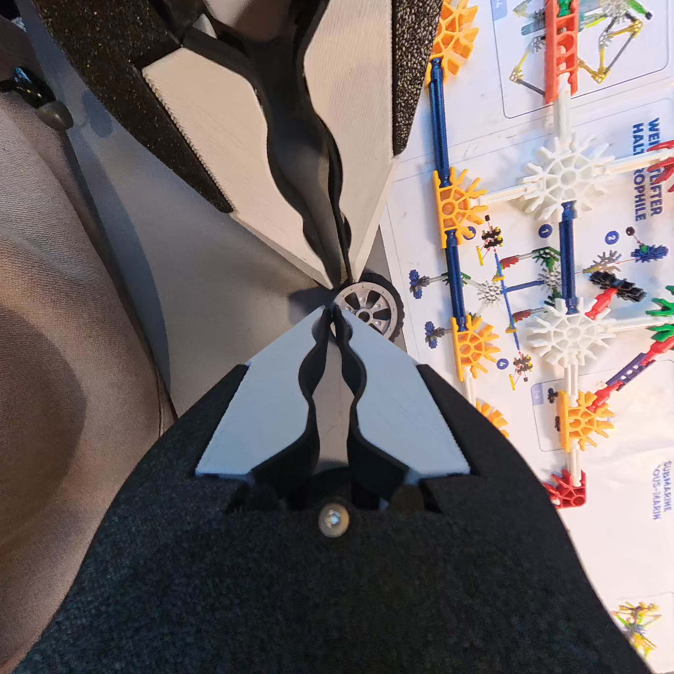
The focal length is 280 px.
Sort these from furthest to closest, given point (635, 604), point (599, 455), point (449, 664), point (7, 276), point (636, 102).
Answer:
point (635, 604), point (599, 455), point (636, 102), point (7, 276), point (449, 664)

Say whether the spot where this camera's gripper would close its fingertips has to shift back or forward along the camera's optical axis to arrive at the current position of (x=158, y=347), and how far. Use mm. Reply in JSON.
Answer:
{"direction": "forward", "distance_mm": 28}

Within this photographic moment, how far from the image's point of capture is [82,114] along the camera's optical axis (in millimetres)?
151

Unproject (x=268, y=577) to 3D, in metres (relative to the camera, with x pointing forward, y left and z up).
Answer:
(0.045, 0.011, -0.038)

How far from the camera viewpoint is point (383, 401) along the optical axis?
8.1 centimetres

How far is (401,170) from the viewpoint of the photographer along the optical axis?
0.481 feet

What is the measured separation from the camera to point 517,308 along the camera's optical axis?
15.8cm

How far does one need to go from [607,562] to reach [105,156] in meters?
0.400

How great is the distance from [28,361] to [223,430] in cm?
10.7

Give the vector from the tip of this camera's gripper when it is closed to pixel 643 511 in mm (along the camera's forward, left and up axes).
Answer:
(27, -194, -125)

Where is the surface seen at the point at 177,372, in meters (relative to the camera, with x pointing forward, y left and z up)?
(0.184, 0.104, -0.023)

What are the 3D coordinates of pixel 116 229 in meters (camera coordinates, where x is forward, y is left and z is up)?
(0.165, 0.129, 0.063)

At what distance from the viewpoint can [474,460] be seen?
66mm

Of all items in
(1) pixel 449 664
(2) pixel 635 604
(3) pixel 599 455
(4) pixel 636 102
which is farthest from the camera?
(2) pixel 635 604

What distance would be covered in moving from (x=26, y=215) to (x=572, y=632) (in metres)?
0.204

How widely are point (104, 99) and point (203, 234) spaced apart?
3.55 inches

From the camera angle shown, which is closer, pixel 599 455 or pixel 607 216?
pixel 607 216

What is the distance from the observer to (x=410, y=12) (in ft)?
0.233

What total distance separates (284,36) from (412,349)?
6.71 inches

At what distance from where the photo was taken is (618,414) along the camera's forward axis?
166 millimetres

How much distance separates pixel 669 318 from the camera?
0.453 ft

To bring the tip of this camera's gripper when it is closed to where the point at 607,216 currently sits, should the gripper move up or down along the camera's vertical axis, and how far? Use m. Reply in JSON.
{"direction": "up", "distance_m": 0.047}

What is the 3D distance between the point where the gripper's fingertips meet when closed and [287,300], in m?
0.033

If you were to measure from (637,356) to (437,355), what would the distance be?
10.0 cm

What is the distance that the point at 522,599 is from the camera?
0.043m

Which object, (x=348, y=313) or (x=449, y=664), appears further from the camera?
(x=348, y=313)

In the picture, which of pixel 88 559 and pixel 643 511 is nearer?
pixel 88 559
